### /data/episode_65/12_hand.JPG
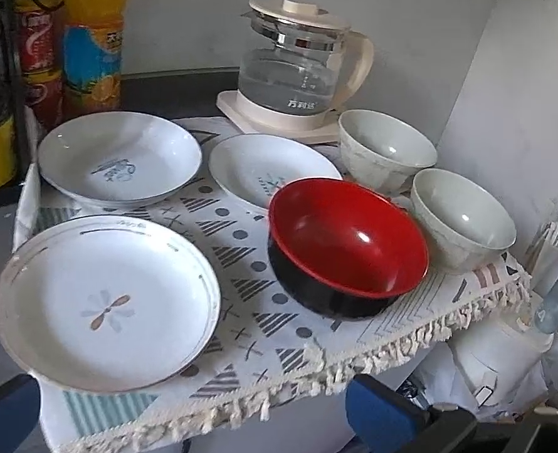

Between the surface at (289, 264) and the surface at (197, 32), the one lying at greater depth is the surface at (197, 32).
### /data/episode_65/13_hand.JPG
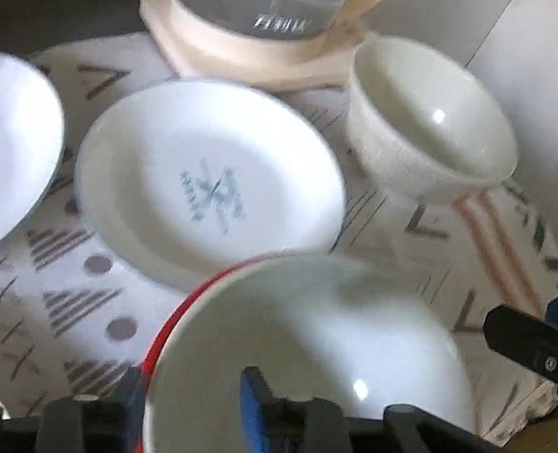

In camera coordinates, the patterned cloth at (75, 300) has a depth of twenty-six centimetres.
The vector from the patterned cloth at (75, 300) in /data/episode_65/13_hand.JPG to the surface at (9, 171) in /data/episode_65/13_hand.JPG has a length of eleven centimetres.
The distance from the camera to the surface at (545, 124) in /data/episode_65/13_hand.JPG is ninety centimetres.
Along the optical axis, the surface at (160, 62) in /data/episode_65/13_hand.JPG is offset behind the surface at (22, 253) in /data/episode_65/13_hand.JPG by twelve centimetres.
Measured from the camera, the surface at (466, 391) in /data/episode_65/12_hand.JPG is ninety-eight centimetres away.
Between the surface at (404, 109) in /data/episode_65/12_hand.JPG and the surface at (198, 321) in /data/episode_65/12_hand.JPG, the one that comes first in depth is the surface at (198, 321) in /data/episode_65/12_hand.JPG.
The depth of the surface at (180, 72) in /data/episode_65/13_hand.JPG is thirty-seven centimetres.
